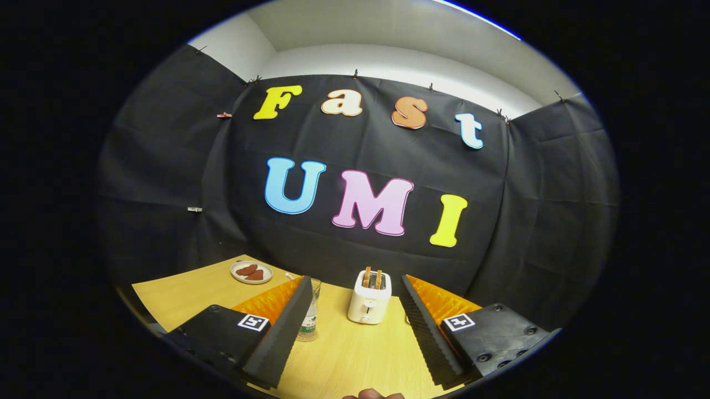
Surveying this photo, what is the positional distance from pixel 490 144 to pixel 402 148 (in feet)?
1.79

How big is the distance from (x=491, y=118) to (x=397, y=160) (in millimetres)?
756

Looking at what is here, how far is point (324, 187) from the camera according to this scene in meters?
0.87

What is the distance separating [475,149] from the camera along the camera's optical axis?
79.9 cm

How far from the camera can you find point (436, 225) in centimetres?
82.3

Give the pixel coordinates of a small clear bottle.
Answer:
(308, 325)

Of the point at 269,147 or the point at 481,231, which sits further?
the point at 269,147

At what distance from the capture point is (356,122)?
0.85 m

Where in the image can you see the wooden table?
(355, 354)

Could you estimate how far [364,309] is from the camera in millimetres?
487

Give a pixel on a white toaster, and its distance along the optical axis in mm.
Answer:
[369, 304], 481 mm

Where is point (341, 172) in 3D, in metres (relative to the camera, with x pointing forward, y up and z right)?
(0.864, 0.194, -0.090)

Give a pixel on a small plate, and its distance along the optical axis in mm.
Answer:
(250, 272), 674 mm

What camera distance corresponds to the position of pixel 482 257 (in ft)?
2.63

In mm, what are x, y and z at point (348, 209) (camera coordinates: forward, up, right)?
(857, -15, -57)

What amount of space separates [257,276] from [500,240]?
4.039ft

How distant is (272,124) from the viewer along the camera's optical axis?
899mm

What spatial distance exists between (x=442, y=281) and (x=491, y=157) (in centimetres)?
83.0

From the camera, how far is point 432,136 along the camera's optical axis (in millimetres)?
819
